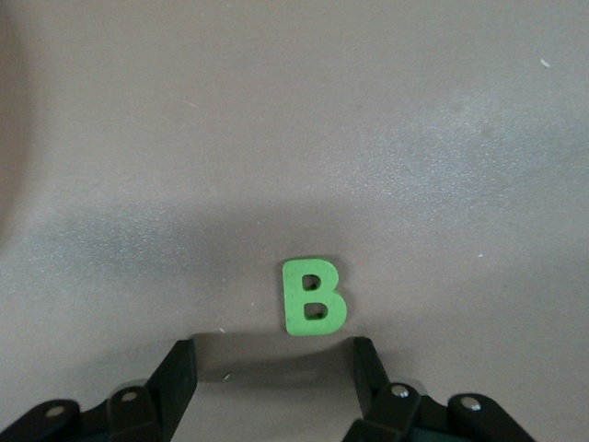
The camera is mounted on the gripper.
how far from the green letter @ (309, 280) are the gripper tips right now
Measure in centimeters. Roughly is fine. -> 4
